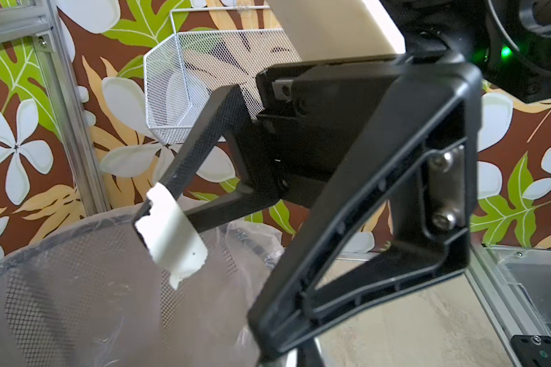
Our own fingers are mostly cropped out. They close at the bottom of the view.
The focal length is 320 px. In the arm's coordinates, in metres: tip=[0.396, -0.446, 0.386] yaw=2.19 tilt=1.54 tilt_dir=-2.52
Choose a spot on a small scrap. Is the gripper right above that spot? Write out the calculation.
Small scrap: pixel (170, 239)
Going straight down, the gripper lands at: (288, 354)
Offset right in the image ≈ -0.048 m
Offset up in the image ≈ 0.044 m
Image right, in the arm's axes = (cos(yaw), sin(yaw)) = (cos(2.19), sin(2.19)) = (-0.580, 0.814)
Image up, in the arm's axes = (-sin(yaw), cos(yaw)) = (-0.814, -0.580)
Move = offset right × image right + offset up × image up = -0.048 × (-0.580, 0.814) + 0.044 × (-0.814, -0.580) = (-0.008, -0.065) m
Goal = tip + move = (0.396, -0.446) + (-0.008, -0.065) = (0.388, -0.511) m
Length of the move = √((-0.008)² + (-0.065)²) = 0.065 m
Lined up (within 0.02 m)? 0.065 ≥ 0.02, so no
